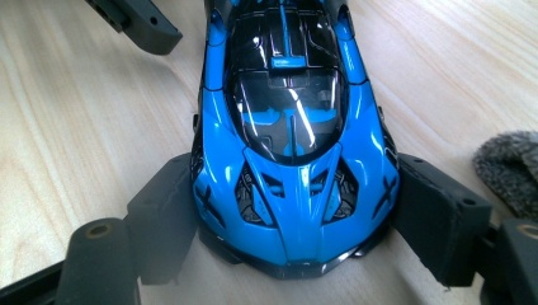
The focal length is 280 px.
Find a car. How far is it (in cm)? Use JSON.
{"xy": [293, 159], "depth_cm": 7.6}
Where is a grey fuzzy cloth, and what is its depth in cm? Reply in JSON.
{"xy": [505, 162], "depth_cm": 10.0}
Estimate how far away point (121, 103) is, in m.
0.130
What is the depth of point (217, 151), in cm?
7.9
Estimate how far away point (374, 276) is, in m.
0.094
